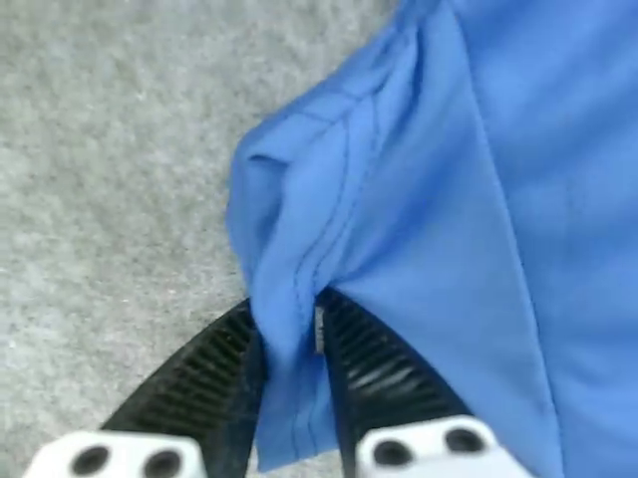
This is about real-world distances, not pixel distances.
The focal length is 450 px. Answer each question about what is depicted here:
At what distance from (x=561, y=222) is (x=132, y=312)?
111mm

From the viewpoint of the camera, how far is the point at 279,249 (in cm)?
10.7

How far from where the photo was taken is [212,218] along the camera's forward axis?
0.11 metres

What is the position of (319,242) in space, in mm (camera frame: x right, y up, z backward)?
(1, -2, -110)

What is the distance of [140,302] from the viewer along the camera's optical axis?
0.12 m

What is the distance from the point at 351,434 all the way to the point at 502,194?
63 mm

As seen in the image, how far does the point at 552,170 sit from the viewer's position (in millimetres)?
102

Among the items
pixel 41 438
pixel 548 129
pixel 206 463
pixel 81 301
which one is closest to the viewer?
pixel 206 463

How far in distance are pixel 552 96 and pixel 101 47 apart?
9.3cm

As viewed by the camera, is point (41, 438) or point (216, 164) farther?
point (41, 438)

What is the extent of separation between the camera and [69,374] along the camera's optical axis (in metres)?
0.13

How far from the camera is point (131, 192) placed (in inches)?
4.18

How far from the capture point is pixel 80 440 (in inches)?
2.91

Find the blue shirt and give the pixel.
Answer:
(449, 199)

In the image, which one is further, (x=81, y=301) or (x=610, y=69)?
(x=81, y=301)

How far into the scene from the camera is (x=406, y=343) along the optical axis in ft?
0.34

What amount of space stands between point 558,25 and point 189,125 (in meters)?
0.08

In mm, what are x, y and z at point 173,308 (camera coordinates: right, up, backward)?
(-38, -20, -122)
